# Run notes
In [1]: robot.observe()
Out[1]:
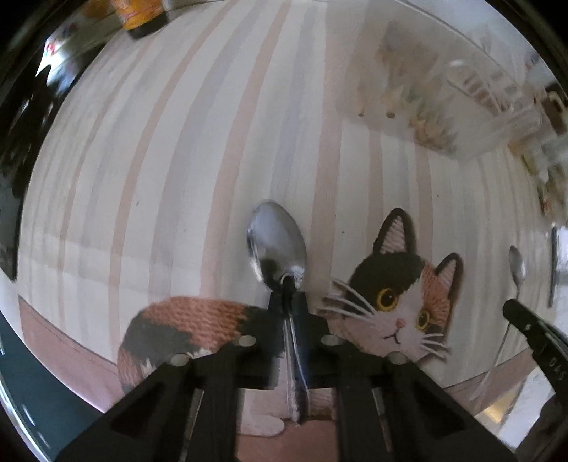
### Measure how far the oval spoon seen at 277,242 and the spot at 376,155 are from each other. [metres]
Approx. 0.098 meters

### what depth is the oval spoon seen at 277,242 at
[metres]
Approx. 0.126 meters

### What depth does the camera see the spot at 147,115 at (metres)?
Approx. 0.136 meters

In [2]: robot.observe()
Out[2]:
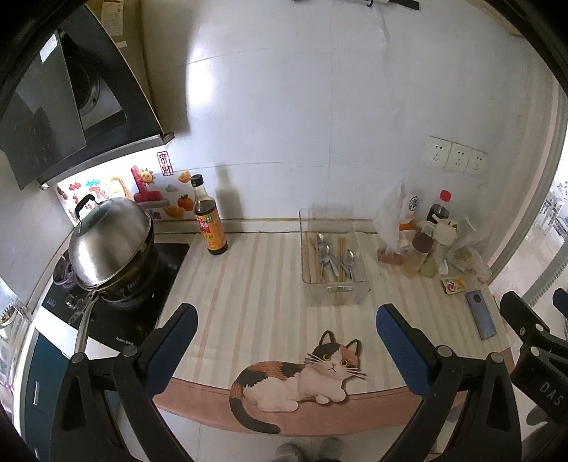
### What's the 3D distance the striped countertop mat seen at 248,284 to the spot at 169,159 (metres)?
Approx. 0.427 meters

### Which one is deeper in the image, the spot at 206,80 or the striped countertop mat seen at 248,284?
The striped countertop mat seen at 248,284

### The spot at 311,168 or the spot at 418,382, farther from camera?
The spot at 311,168

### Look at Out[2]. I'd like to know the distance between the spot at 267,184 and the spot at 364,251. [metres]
Approx. 0.341 meters

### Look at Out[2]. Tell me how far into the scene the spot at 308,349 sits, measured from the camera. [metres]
Approx. 0.429 meters

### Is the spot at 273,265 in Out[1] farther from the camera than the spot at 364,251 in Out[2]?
No

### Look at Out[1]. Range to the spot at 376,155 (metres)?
Approx. 0.142 meters

